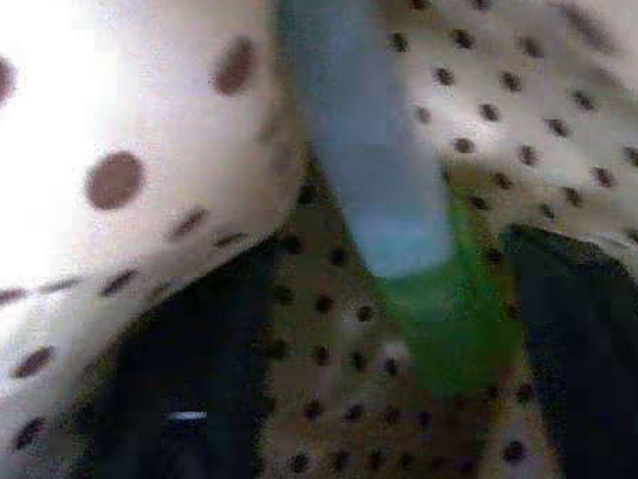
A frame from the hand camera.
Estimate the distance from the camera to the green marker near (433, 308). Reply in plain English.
10.4 centimetres from the camera.
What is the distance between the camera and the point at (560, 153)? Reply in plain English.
The depth is 9.3 centimetres.
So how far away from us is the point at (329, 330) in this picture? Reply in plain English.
Its depth is about 11.4 centimetres.
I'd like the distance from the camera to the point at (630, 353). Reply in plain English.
Approximately 6.7 centimetres.
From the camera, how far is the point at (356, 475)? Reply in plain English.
I'd estimate 11.2 centimetres.
